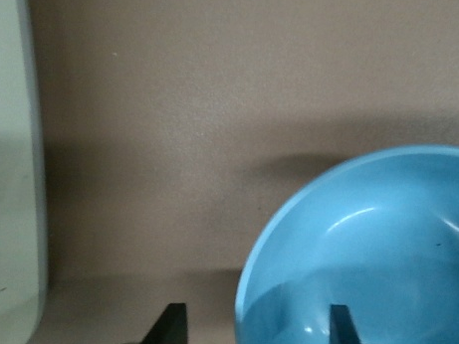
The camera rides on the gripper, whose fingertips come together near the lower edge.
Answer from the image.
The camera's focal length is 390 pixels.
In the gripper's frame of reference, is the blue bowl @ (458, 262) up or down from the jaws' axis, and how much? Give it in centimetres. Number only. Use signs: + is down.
-2.8

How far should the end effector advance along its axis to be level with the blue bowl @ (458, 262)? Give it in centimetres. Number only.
1.6

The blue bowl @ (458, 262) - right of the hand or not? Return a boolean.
True

